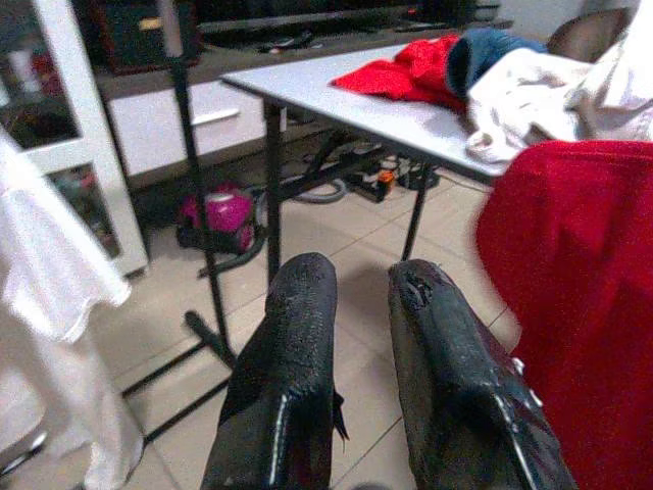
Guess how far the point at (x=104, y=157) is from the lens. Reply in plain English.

In camera coordinates, the point at (x=104, y=157) has a depth of 104.8 cm.

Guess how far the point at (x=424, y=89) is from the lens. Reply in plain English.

In camera coordinates, the point at (x=424, y=89) has a depth of 61.3 cm.

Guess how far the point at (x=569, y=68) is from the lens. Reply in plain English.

In camera coordinates, the point at (x=569, y=68) has a depth of 51.0 cm.

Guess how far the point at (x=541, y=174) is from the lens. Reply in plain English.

In camera coordinates, the point at (x=541, y=174) has a depth of 27.6 cm.

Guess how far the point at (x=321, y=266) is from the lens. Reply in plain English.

In camera coordinates, the point at (x=321, y=266) has a depth of 8.9 cm.

